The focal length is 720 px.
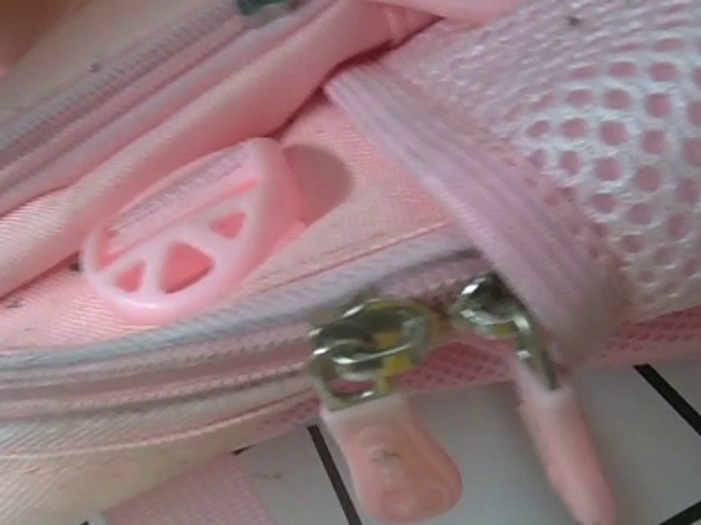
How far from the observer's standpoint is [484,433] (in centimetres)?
22.7

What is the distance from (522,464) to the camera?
0.21 meters

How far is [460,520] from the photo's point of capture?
0.21m

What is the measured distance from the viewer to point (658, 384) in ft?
0.70

